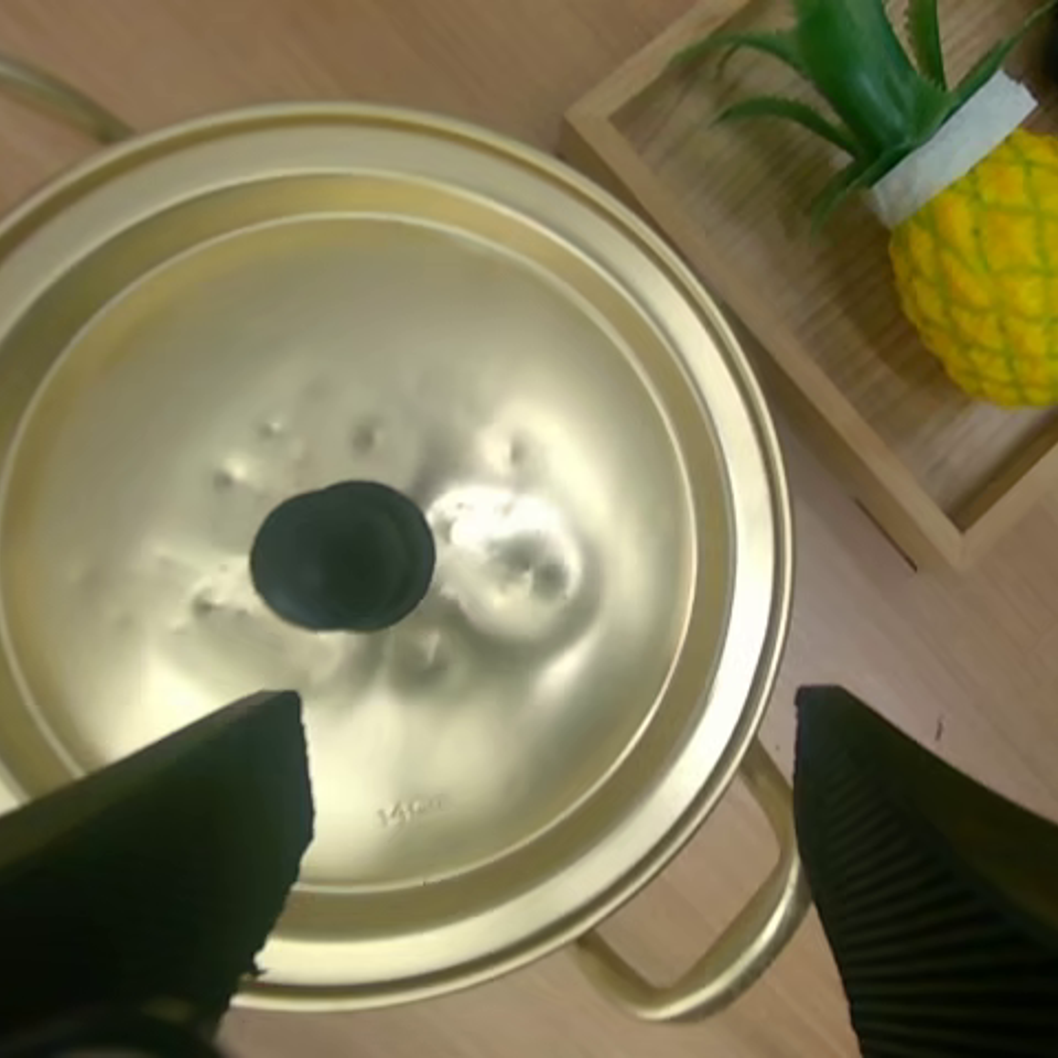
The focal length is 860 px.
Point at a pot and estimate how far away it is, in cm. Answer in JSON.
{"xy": [748, 508], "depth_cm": 17.5}
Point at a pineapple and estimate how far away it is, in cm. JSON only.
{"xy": [1026, 276], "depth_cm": 19.5}
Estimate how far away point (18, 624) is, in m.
0.16
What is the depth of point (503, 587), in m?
0.16
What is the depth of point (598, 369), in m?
0.17
